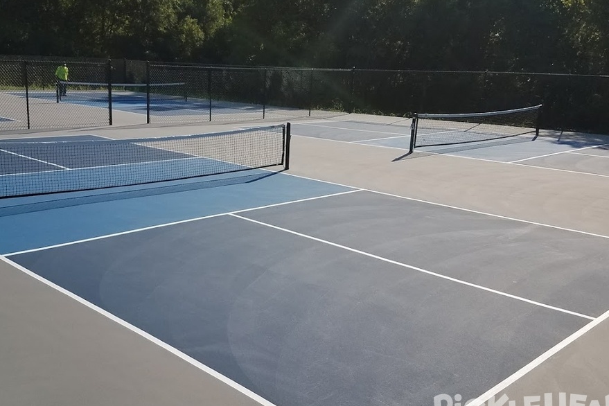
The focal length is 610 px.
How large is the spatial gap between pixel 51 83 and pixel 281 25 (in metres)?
15.3

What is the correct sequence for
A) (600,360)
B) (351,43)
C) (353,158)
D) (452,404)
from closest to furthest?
(452,404), (600,360), (353,158), (351,43)

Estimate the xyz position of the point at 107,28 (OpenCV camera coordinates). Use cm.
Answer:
(-1596, -1414, 4815)

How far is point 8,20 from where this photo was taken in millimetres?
46230

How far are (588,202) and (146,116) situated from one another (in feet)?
51.1

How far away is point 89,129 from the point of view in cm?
1856

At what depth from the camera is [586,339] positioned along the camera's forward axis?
225 inches

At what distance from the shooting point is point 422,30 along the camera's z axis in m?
34.6

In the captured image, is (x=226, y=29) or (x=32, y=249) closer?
(x=32, y=249)

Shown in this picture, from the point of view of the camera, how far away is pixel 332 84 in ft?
109

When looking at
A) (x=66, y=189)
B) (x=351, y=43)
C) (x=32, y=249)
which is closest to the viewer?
(x=32, y=249)

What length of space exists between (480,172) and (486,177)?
0.58 meters

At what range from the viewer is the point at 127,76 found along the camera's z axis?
39801 mm

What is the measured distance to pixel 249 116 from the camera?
2468 cm

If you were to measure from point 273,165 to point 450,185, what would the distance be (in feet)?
12.7

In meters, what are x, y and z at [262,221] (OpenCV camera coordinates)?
(-0.62, 0.27, 9.08)

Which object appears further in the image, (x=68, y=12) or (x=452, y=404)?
(x=68, y=12)

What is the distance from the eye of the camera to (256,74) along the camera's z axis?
115 feet

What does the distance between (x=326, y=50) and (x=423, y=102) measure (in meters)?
10.6

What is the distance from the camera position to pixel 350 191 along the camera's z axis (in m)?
11.5

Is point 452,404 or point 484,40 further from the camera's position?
point 484,40

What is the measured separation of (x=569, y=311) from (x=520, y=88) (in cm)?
2364

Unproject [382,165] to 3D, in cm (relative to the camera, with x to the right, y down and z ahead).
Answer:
(181, -87, 1430)
